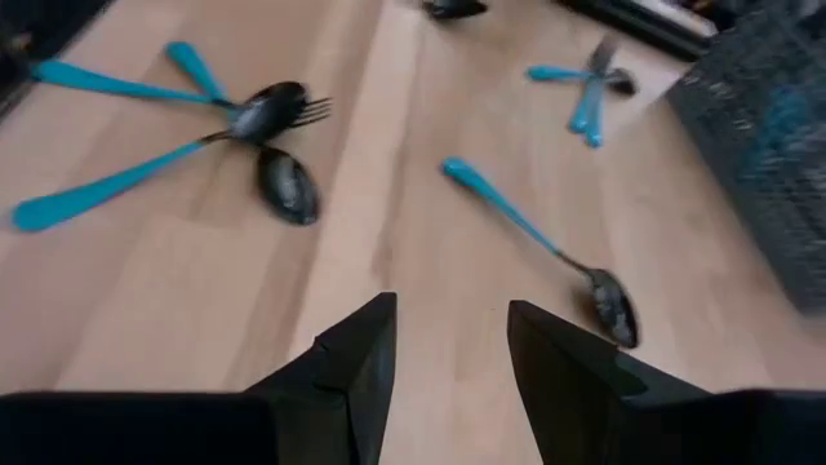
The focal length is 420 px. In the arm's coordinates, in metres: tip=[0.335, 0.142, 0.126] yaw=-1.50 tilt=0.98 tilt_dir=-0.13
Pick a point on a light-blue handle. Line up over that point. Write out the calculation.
Light-blue handle: at (41, 212)
Where the gripper would land: (359, 407)
Offset right in the picture ≈ -0.173 m
Offset up in the picture ≈ 0.079 m
Picture right, in the arm's axes = (cos(yaw), sin(yaw)) = (cos(-1.50), sin(-1.50)) = (0.071, -0.997)
Picture up, in the arm's axes = (-sin(yaw), cos(yaw)) = (0.997, 0.071)
Move = offset right × picture right + offset up × picture up = -0.173 × (0.071, -0.997) + 0.079 × (0.997, 0.071) = (0.066, 0.178) m
Target = tip + move = (0.335, 0.142) + (0.066, 0.178) = (0.401, 0.320) m
Length of the move = √(0.066² + 0.178²) = 0.190 m
Lined up before moving (within 0.02 m)? 0.190 ≥ 0.02, so no
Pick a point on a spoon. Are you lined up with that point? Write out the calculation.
Spoon: at (614, 308)
Where the gripper would land: (359, 407)
Offset right in the picture ≈ 0.178 m
Offset up in the picture ≈ 0.076 m
Picture right, in the arm's axes = (cos(yaw), sin(yaw)) = (cos(-1.50), sin(-1.50)) = (0.071, -0.997)
Picture up, in the arm's axes = (-sin(yaw), cos(yaw)) = (0.997, 0.071)
Move = offset right × picture right + offset up × picture up = 0.178 × (0.071, -0.997) + 0.076 × (0.997, 0.071) = (0.088, -0.172) m
Target = tip + move = (0.335, 0.142) + (0.088, -0.172) = (0.423, -0.030) m
Length of the move = √(0.088² + (-0.172)²) = 0.193 m
Lined up (within 0.02 m)? 0.193 ≥ 0.02, so no
